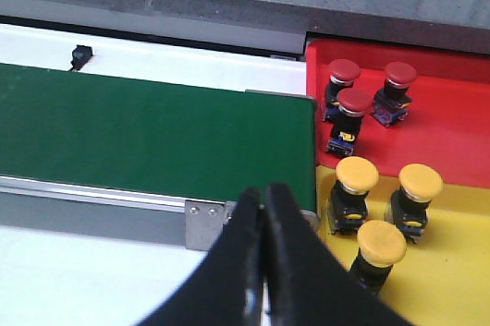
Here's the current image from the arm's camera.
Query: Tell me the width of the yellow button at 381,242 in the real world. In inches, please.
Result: Best guess: 1.4 inches.
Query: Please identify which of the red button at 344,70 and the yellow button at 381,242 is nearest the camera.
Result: The closer one is the yellow button.
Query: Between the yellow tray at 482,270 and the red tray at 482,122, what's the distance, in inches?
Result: Just about 8.8 inches.
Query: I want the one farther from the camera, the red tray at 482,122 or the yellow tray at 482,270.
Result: It's the red tray.
